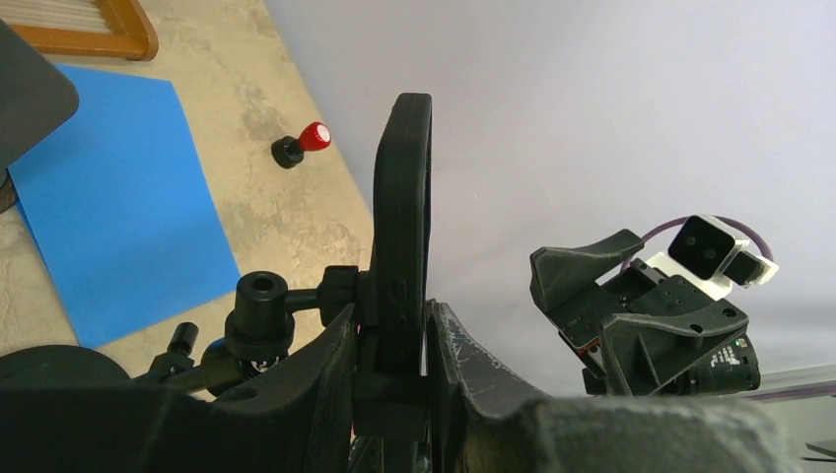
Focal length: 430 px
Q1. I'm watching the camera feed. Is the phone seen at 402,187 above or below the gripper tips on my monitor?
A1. Above

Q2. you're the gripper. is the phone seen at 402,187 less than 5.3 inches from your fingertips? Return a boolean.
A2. True

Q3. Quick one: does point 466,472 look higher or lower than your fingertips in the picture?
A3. Lower

